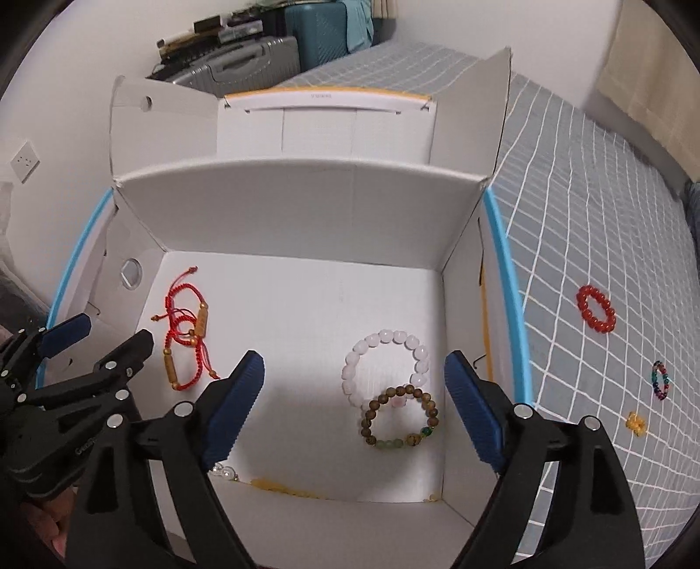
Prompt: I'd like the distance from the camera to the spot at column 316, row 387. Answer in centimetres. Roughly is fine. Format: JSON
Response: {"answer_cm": 21}

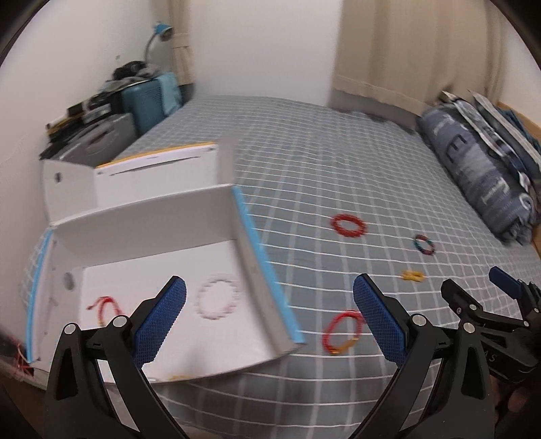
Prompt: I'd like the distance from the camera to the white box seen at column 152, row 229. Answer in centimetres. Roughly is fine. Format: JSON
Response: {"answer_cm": 29}

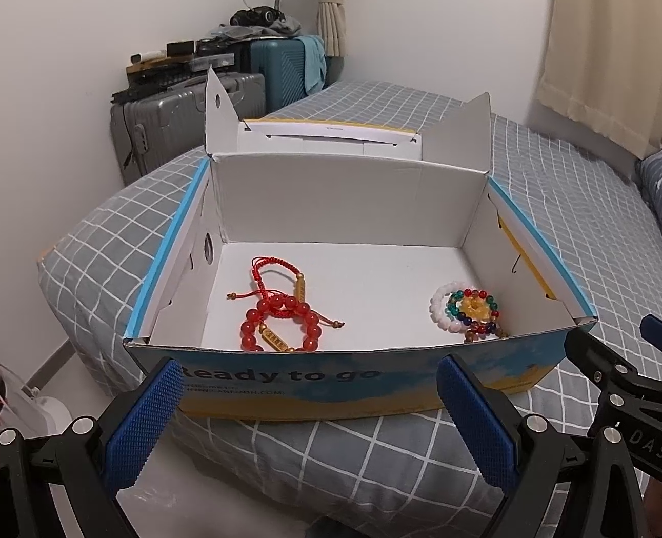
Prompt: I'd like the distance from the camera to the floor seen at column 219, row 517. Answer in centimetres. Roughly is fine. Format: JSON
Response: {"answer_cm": 57}

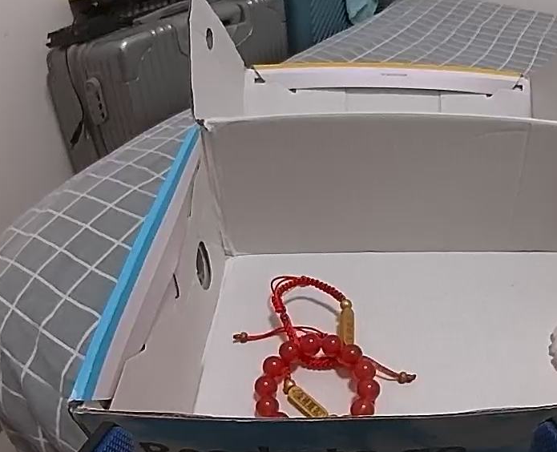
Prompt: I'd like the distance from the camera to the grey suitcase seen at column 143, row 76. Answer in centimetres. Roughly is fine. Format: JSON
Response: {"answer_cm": 75}

